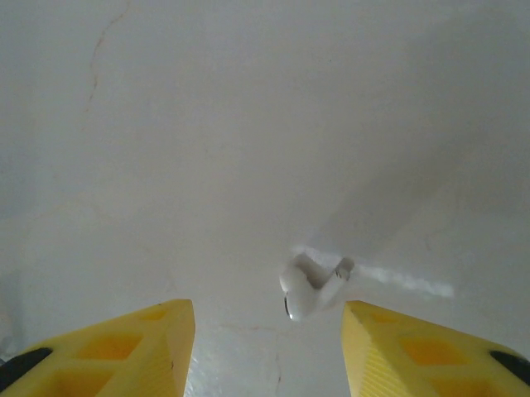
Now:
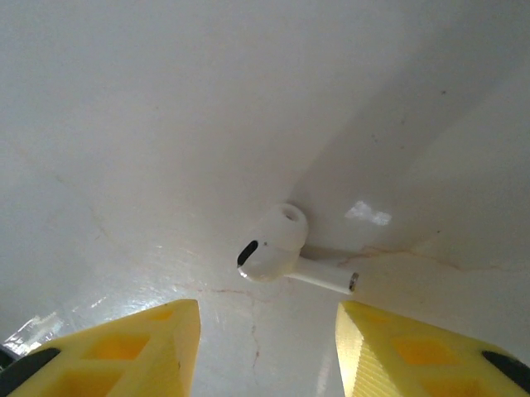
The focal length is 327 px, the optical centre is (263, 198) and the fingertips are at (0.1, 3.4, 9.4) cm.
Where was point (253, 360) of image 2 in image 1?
[276, 384]
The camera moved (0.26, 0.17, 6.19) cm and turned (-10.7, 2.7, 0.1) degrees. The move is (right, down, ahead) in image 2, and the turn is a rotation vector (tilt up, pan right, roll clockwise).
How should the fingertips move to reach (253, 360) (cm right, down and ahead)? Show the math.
In image 1: (276, 384)
Lens distortion: small
With the camera's turn undone = (276, 384) rotated by (10.7, -2.7, -0.1) degrees = (260, 310)
Parallax in y = 310 - 360 = -50 px
Pixels from centre = 310 - 198 = 112 px
Depth = (focal length * move down - pixels from centre * move ahead) / parallax = (327 * 0.17 - 112 * 6.19) / (-50) = (55.59 - 693.28) / (-50) = -637.69 / (-50) = 12.8 cm
Right of the camera = (x - centre x) * depth / focal length = (253 - 263) * 12.8 / 327 = -0.4 cm
Down from the camera = (y - centre y) * depth / focal length = (360 - 198) * 12.8 / 327 = 6.3 cm
From the fingertips = (right, down, depth) - fingertips = (-0.4, 6.3, 12.8) - (0.1, 3.4, 9.4) = (-0.5, 2.9, 3.4) cm
Between the fingers? no
